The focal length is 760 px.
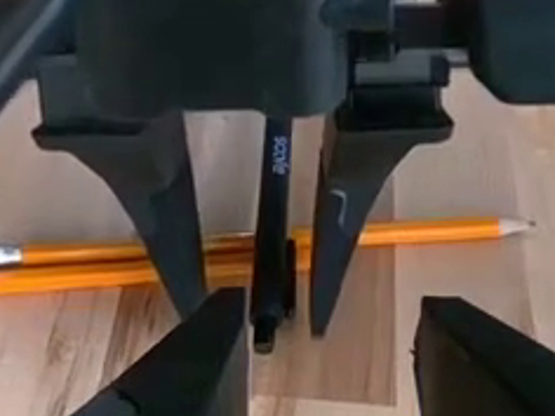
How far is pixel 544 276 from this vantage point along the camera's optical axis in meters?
0.254

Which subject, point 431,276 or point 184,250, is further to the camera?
point 431,276

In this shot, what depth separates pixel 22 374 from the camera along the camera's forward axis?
226 millimetres

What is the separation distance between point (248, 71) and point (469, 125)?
183 millimetres

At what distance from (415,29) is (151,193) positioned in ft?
0.257

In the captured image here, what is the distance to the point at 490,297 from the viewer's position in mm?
248

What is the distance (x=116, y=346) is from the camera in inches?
9.17

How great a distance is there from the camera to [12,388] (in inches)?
8.80

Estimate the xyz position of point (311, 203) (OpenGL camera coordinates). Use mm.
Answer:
(12, 2, -268)

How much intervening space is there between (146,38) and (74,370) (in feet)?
0.439

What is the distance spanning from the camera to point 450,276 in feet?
0.828

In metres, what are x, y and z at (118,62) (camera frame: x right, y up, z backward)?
(-0.027, 0.025, -0.127)

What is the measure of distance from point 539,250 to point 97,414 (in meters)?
0.218

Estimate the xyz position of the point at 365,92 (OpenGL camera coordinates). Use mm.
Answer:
(23, 30, -197)

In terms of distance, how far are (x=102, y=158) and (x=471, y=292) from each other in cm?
12.9

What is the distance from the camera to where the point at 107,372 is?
0.747 feet

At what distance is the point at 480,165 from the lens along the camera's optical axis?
0.280 meters

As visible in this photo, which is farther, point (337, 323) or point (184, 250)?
point (337, 323)

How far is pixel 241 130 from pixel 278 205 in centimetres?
5.5

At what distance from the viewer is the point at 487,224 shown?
0.853 ft

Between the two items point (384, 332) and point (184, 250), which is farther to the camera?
point (384, 332)
